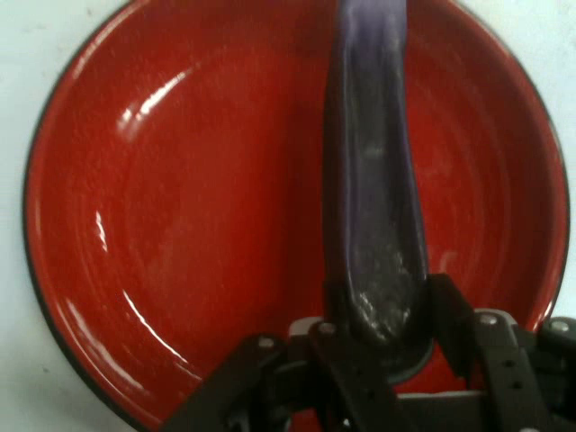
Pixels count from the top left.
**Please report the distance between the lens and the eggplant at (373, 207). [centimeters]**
Roughly 18.4 cm

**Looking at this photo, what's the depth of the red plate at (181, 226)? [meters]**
Roughly 0.270 m

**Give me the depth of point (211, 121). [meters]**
Roughly 0.283 m

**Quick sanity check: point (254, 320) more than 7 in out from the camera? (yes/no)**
Yes

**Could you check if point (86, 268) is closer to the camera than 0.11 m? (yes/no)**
No

